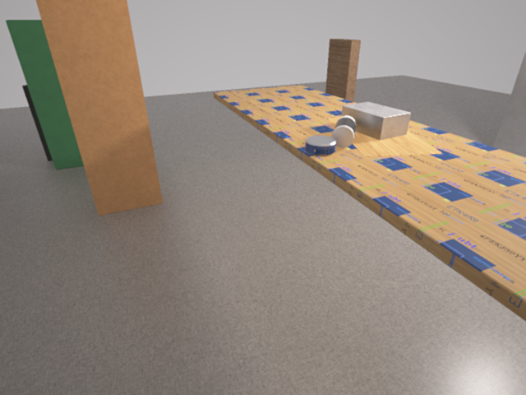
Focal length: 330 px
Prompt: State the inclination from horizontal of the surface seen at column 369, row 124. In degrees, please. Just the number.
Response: 90

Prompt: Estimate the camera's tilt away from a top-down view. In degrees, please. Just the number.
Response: 62

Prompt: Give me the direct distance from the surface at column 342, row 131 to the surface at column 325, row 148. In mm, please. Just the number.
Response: 94

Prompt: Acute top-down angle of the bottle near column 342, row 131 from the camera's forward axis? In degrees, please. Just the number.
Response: 17

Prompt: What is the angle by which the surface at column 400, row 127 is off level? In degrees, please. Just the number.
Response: 90

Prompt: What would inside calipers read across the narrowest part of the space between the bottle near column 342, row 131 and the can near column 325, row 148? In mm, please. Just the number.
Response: 8

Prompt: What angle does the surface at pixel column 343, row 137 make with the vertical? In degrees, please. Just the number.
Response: 0

